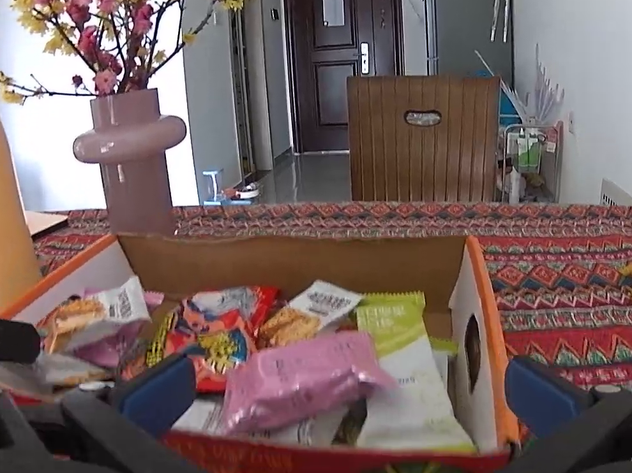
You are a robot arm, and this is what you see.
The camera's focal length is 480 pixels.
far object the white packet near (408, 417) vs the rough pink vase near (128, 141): The rough pink vase
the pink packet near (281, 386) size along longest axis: 8.4 centimetres
